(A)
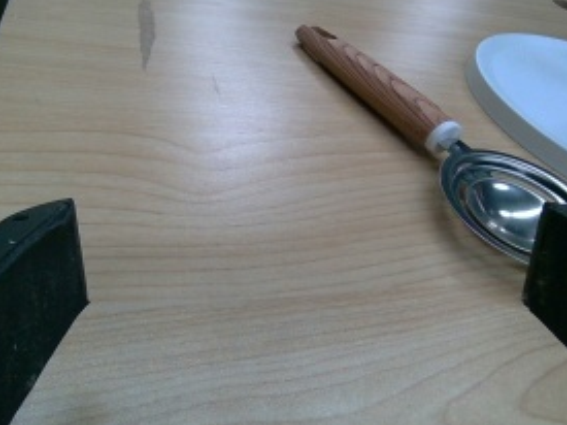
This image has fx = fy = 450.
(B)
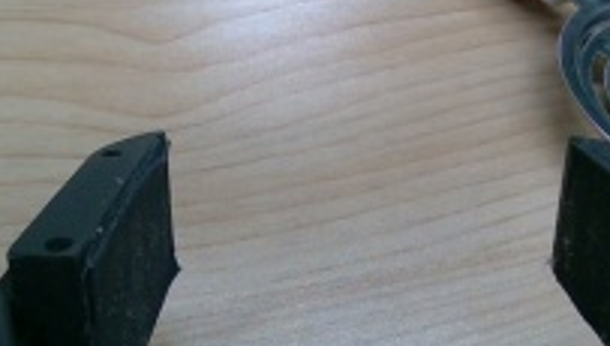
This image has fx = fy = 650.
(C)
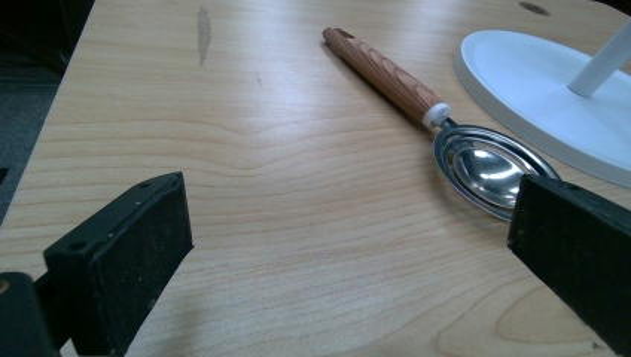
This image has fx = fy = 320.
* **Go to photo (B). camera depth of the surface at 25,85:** 6 in
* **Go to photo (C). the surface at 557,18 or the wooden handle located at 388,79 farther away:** The surface at 557,18
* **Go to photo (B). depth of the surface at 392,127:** 6 in
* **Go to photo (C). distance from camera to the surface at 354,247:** 5 in
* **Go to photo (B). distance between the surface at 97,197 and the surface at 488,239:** 4 in
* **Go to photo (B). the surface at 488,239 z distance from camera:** 6 in
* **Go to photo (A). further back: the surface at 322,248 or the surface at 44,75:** The surface at 44,75
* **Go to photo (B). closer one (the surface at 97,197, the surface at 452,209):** The surface at 97,197
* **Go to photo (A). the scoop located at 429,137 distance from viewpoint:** 8 in
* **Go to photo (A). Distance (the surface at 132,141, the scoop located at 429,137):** 5 in
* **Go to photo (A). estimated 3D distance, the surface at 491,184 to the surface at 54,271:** 7 in
